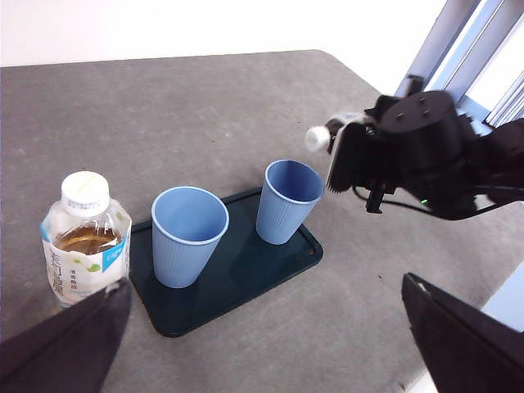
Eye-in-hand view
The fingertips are 0.319 meters off the tabletop.
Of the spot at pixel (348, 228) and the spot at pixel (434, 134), the spot at pixel (434, 134) is higher.
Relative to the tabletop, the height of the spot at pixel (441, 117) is 0.300 meters.
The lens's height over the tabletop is 0.421 meters.
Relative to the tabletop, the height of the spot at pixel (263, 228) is 0.024 meters.
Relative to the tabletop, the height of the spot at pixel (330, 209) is 0.000 meters.
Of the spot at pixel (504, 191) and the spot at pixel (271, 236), the spot at pixel (271, 236) is lower.
